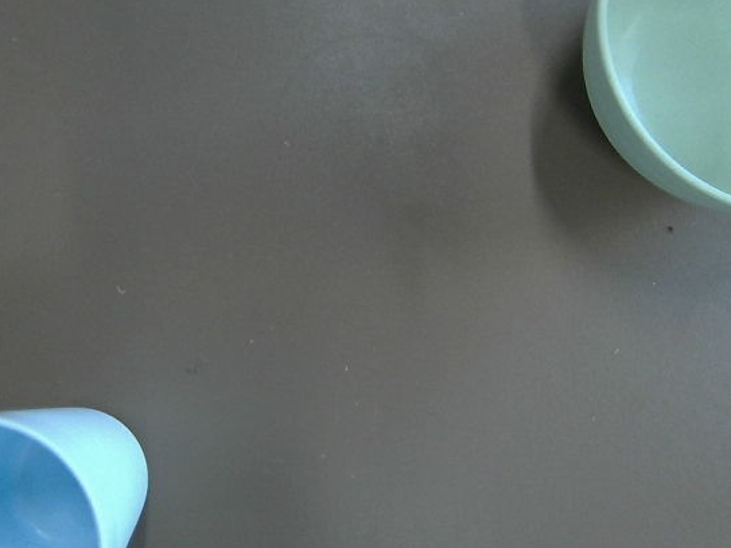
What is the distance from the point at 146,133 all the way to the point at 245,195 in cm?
4.9

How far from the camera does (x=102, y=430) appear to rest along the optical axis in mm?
221

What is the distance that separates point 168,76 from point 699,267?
241 mm

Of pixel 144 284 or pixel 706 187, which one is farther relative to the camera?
pixel 144 284

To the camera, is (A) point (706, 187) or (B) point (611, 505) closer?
(A) point (706, 187)

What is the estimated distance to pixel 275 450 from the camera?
254 mm

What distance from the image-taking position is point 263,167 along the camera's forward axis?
10.25 inches

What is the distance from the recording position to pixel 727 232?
275 millimetres

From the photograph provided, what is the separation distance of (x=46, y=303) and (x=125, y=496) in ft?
0.30

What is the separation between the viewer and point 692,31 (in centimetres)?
27.4

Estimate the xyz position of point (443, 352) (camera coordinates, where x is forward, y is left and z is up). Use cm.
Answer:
(26.2, -3.2, -3.3)

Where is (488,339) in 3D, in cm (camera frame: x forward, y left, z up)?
(26.3, -5.1, -2.8)

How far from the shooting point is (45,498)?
0.24 metres

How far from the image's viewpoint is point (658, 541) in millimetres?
264

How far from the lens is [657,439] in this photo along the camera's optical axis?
266 mm

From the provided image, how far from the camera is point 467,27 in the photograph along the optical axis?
0.27m

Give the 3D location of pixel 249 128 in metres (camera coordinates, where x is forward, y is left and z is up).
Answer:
(0.261, 0.049, 0.062)

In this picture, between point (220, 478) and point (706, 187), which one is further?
point (220, 478)

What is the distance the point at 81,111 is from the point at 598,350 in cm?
24.0

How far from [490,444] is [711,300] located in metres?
0.11

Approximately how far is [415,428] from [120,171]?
162mm
